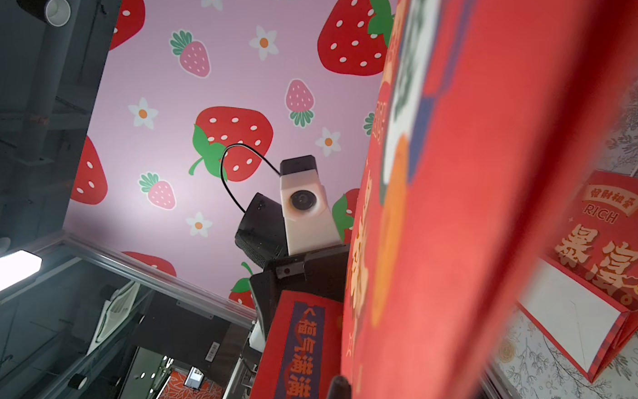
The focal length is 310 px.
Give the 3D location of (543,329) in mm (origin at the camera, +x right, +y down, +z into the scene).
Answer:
(376, 203, 461)

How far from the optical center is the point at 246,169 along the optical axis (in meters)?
0.781

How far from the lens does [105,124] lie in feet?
2.535

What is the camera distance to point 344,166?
2.529 feet

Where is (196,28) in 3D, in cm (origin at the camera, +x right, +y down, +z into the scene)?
(-25.8, -34.2, 72.0)

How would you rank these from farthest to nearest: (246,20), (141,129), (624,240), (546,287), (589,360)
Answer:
(141,129) > (246,20) > (546,287) > (624,240) > (589,360)

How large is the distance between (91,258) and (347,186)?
0.665 m

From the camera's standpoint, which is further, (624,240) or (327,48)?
(327,48)

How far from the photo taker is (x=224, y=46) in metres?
0.725

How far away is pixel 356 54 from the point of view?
0.715 meters

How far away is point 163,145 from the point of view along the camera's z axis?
77.8 centimetres

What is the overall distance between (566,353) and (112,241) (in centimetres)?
99.7

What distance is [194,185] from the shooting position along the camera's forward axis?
2.612ft

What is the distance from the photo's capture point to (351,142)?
2.486 feet

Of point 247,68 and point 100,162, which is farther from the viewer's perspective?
point 100,162

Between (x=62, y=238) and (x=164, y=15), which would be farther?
(x=62, y=238)

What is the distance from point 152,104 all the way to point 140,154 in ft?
0.377

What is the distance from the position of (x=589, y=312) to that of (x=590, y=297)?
2.1 centimetres

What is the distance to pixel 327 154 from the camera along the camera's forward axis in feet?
2.516

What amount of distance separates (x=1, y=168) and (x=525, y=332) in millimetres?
3116

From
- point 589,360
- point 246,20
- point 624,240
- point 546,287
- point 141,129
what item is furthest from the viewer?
point 141,129

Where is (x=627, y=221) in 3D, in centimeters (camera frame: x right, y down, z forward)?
(46.3, 3.0, 40.9)

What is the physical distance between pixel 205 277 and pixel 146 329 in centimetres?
24.5
